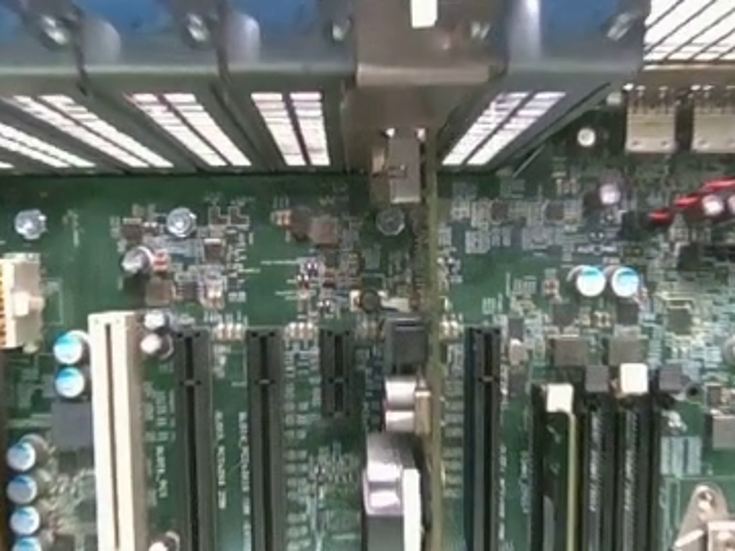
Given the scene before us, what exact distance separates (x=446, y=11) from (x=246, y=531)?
162mm

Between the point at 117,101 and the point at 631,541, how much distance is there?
0.185 meters

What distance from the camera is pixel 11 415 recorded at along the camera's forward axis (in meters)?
0.227

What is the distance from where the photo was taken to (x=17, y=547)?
21.9cm

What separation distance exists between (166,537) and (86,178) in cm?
10.4

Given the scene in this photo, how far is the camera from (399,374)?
0.579 feet

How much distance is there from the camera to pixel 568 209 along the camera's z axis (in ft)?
0.758

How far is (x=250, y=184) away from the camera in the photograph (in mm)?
230

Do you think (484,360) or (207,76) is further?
(484,360)

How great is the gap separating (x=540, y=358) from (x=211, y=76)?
14.0 centimetres

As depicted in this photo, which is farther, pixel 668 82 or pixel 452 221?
pixel 452 221

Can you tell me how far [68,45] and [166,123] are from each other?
0.038 metres

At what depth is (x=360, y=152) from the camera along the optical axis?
0.638 ft

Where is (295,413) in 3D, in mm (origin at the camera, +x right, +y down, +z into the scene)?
(-21, 40, 228)

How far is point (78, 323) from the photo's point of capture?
0.747 ft

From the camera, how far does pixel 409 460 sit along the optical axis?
0.178 meters

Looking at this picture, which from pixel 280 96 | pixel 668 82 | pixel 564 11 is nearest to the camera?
pixel 564 11

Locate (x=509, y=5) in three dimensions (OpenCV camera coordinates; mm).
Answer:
(21, -39, 121)

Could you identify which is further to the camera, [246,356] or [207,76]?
[246,356]

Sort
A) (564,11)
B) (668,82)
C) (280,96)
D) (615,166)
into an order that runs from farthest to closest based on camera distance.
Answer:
(615,166) > (668,82) > (280,96) > (564,11)

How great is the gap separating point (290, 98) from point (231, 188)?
0.093 m

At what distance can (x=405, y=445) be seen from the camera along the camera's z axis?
18.3cm

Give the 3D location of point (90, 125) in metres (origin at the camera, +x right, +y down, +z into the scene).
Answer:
(-0.053, -0.029, 0.160)
